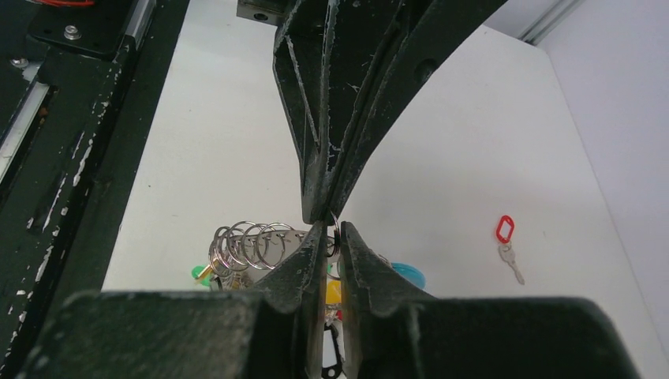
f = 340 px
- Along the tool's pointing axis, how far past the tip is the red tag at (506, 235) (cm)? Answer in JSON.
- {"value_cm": 15.5}
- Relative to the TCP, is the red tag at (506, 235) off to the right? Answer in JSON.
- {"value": true}
